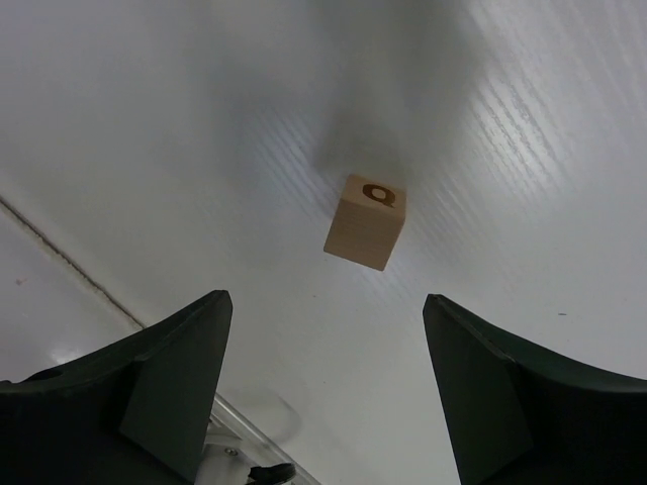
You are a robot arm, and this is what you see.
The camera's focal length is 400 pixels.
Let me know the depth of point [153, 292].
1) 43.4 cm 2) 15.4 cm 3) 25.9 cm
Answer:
3
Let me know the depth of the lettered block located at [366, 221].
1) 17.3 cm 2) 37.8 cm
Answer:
1
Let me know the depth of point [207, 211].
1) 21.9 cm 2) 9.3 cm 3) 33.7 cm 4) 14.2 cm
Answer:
1
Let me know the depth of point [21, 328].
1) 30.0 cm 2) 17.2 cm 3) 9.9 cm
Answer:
1
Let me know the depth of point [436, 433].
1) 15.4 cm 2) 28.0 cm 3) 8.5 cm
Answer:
2
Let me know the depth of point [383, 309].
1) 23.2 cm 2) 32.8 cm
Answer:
1
